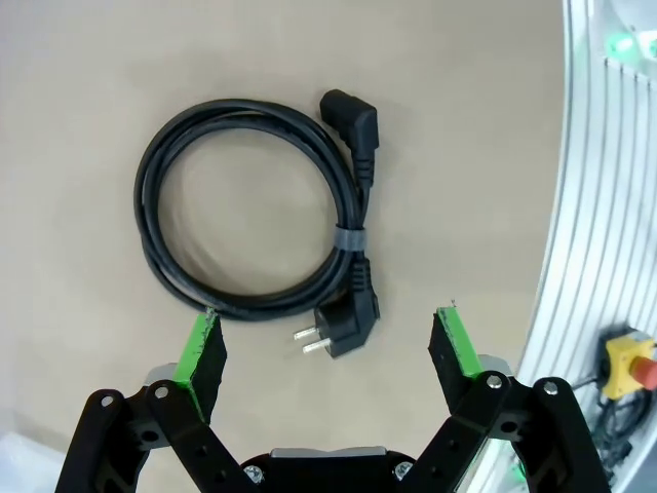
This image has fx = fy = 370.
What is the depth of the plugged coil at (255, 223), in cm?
23.9
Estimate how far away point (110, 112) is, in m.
0.225
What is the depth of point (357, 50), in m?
0.215
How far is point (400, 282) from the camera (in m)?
0.250
